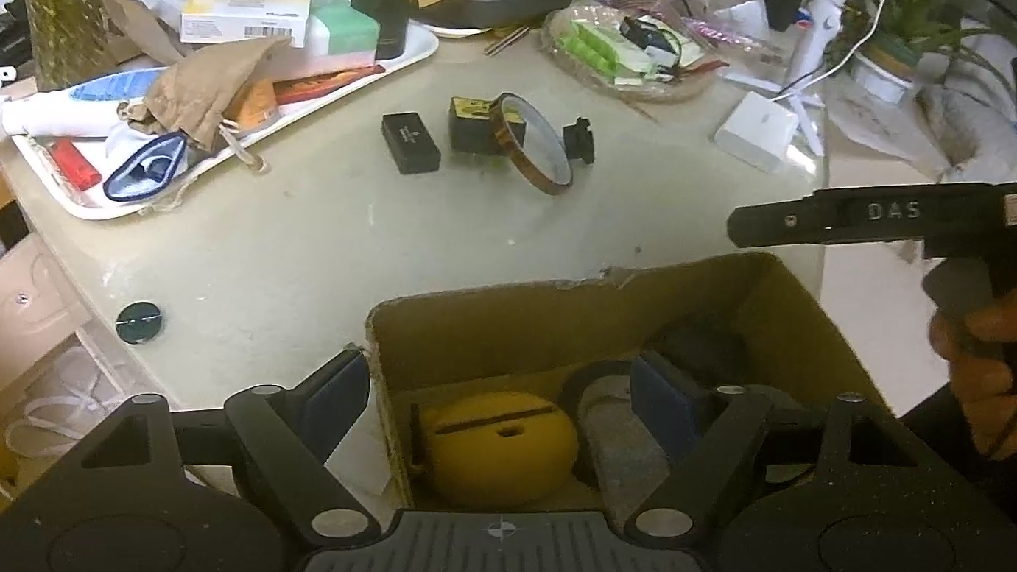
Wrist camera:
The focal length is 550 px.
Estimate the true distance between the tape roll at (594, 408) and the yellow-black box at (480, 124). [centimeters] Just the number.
22.1
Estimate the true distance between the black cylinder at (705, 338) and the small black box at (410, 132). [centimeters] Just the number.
27.6
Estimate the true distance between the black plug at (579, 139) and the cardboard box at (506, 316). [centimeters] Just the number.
24.2
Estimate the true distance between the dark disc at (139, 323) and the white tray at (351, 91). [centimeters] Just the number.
30.6
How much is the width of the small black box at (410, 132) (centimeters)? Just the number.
3.6
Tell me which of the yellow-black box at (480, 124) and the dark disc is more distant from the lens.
yellow-black box
